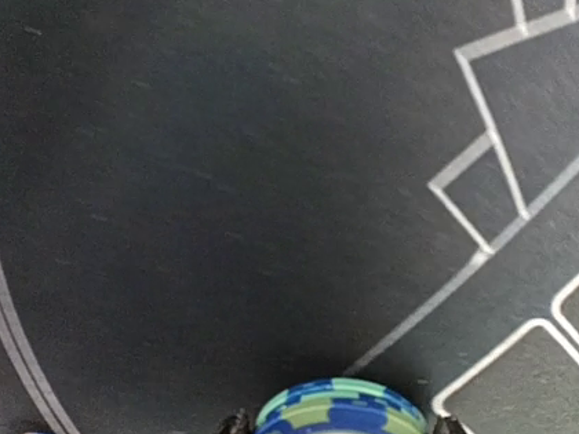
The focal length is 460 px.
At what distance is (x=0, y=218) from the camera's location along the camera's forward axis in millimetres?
107

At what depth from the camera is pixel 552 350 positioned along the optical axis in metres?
0.091

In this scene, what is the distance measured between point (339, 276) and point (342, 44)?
46 mm

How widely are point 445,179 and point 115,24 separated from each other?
7.5 centimetres

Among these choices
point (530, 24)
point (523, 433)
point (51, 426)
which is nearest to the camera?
point (530, 24)

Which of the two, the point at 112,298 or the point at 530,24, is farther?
the point at 112,298

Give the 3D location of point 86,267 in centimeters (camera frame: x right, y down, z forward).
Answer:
(-4.9, 1.2, 10.5)

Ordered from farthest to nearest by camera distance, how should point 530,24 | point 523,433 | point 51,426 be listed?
point 51,426 > point 523,433 > point 530,24

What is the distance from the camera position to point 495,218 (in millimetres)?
85

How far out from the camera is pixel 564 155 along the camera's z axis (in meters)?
0.079

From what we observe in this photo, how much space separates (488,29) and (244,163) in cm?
5.4

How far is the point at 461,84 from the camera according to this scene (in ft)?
0.261

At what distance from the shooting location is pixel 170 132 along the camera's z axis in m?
0.092

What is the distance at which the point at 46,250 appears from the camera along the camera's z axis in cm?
10.6

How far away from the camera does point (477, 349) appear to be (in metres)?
0.093

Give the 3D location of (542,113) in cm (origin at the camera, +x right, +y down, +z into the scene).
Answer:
(4.8, -2.0, 7.8)

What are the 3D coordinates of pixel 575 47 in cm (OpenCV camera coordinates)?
(5.5, -3.3, 7.3)

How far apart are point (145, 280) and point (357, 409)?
55 millimetres

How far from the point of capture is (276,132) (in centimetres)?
8.8

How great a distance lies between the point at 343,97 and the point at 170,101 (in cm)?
3.5

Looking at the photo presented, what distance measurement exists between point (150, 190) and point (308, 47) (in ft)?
0.145

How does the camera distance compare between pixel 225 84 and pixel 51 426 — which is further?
pixel 51 426

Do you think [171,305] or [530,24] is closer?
[530,24]
